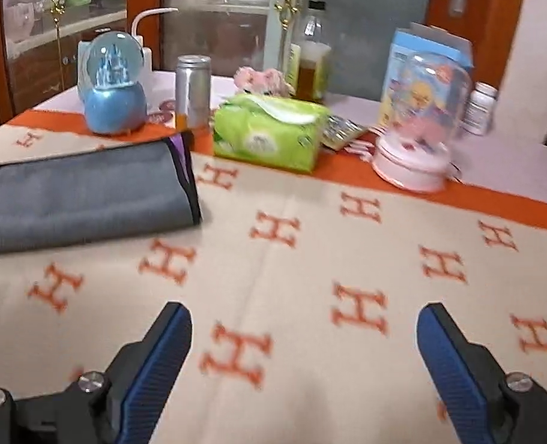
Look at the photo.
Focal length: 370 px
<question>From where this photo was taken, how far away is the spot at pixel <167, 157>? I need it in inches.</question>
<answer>17.6 inches.</answer>
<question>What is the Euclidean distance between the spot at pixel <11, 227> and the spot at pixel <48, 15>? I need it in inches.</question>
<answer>38.9 inches.</answer>
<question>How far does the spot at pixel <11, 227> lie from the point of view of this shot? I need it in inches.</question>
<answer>12.2 inches.</answer>
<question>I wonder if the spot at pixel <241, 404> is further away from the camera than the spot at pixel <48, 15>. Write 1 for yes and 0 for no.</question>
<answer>0</answer>
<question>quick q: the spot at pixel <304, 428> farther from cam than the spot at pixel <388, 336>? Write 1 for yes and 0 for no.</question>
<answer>0</answer>
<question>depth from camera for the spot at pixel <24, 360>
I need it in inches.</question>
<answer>8.8 inches.</answer>
